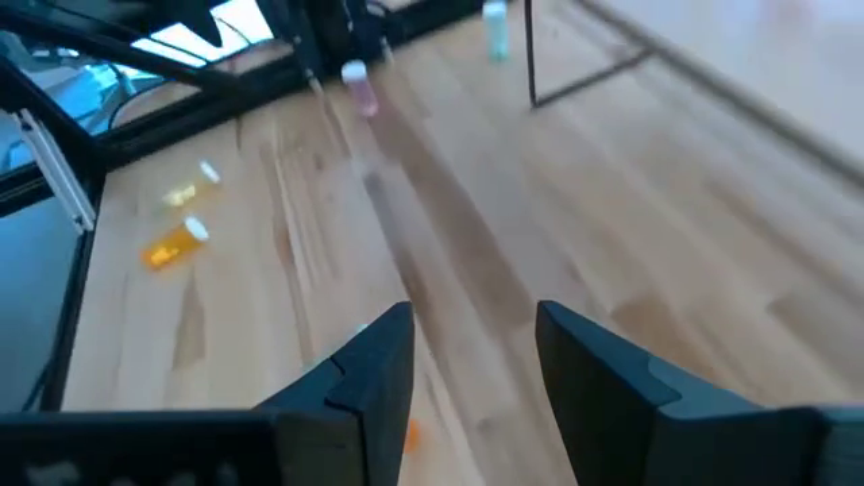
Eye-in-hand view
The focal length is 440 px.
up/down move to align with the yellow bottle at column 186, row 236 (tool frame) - 10 cm down
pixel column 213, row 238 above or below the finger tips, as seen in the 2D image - above
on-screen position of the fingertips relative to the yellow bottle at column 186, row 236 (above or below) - below
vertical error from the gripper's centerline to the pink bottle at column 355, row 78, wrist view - 6 cm up
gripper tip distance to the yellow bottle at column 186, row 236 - 44 cm
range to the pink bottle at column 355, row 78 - 49 cm
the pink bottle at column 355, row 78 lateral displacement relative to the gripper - 11 cm left
